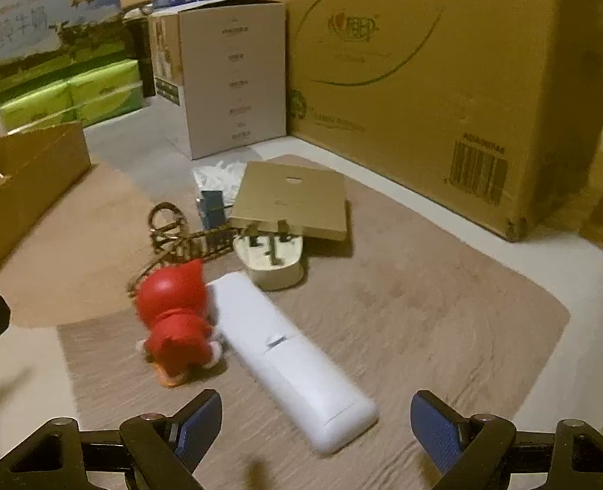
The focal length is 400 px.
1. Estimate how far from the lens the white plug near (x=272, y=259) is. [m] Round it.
About 0.28 metres.
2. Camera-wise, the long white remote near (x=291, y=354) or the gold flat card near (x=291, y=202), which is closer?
The long white remote is closest.
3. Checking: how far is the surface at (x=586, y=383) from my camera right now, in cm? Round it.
Looks like 22 centimetres.
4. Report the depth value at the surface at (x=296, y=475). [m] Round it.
The camera is 0.17 metres from the surface at (x=296, y=475).
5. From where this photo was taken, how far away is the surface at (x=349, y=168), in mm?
Around 436 millimetres.
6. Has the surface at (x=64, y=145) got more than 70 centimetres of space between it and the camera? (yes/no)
no
